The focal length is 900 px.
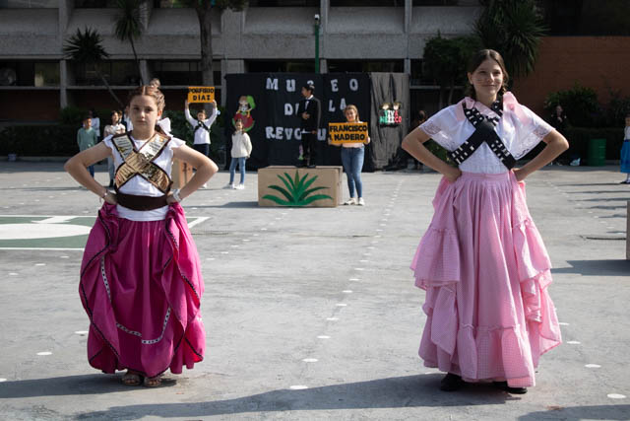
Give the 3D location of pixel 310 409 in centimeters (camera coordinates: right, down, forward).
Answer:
(-2, 105, 474)

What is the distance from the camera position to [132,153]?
5324mm

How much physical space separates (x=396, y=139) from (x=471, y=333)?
70.0 ft

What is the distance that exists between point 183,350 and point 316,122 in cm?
1119

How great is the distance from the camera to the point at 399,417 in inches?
181

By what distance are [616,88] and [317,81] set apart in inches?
472

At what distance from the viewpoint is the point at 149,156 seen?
5328mm

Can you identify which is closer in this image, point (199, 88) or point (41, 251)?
point (41, 251)

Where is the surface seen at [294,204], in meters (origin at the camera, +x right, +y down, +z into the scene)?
(-0.35, -0.10, 15.62)

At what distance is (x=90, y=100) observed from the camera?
36.8 meters

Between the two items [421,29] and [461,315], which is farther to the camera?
[421,29]

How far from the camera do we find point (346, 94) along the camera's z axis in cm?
2384

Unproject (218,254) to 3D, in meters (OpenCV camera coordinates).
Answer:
(-1.12, 0.51, 10.37)

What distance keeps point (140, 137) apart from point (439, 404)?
234cm

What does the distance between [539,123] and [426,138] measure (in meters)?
0.66

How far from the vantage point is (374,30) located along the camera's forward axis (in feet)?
112

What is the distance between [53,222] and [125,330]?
8702mm

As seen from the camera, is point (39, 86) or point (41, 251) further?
point (39, 86)

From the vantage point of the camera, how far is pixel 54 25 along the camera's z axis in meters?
35.8

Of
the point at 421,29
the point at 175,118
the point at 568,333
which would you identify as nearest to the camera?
the point at 568,333

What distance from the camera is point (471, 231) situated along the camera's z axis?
5008 millimetres

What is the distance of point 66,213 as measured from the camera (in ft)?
47.5

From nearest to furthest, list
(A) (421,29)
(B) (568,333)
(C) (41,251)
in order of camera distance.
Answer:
(B) (568,333) → (C) (41,251) → (A) (421,29)
